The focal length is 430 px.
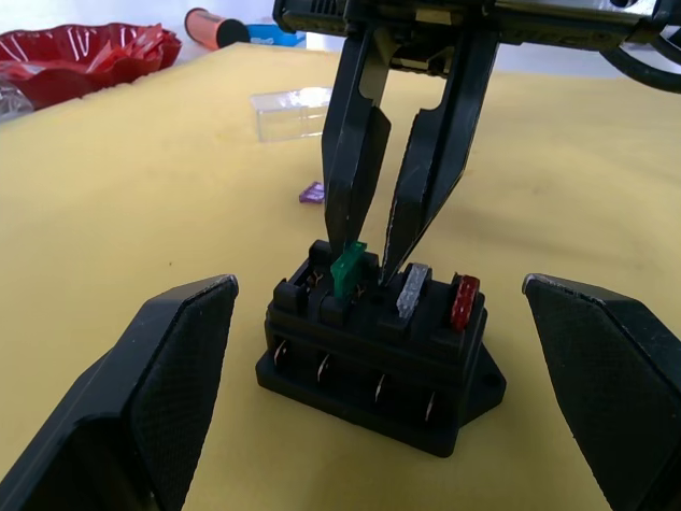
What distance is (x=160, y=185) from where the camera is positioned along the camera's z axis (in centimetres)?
24.5

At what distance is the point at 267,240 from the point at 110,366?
14.4cm

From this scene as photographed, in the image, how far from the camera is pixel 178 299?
0.249 ft

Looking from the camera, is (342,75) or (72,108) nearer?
(342,75)

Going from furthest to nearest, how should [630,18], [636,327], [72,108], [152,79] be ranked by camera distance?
[152,79], [72,108], [630,18], [636,327]

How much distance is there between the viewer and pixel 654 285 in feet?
0.57

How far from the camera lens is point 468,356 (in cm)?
11.6

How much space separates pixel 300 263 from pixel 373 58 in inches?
3.63

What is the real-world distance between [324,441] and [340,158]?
84 millimetres

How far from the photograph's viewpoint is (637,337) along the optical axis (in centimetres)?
6.7

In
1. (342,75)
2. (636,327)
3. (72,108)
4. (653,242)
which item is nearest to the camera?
(636,327)

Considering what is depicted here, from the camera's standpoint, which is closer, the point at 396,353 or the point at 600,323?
the point at 600,323

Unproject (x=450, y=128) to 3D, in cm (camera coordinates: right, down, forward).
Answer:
(3.0, -3.5, 11.6)

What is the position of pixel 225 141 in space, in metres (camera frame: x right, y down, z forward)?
(-0.081, -0.080, 0.294)

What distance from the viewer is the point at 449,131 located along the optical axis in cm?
11.6

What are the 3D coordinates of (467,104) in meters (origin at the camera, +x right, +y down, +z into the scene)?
(0.035, -0.041, 0.114)

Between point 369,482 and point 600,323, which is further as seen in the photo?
point 369,482

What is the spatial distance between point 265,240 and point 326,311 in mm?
90

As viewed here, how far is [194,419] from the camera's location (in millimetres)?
73

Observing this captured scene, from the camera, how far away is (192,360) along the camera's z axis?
0.07 meters

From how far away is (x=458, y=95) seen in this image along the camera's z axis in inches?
4.60

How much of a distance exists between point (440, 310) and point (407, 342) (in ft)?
0.05

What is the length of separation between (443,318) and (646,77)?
89mm
